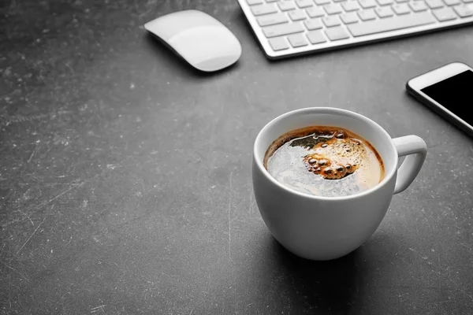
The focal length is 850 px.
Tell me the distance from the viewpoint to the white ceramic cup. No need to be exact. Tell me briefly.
Approximately 22 inches.

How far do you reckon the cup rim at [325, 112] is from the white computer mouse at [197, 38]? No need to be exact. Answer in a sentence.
They're about 9 inches apart.

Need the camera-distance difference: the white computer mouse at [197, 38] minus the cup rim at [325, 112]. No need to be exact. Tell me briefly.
8 inches farther.

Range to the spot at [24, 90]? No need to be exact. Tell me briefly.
About 31 inches from the camera.

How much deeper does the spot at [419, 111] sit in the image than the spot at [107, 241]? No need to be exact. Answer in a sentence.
The spot at [419, 111] is farther by 5 inches.

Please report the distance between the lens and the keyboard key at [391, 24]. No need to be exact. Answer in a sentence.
I'd estimate 33 inches.

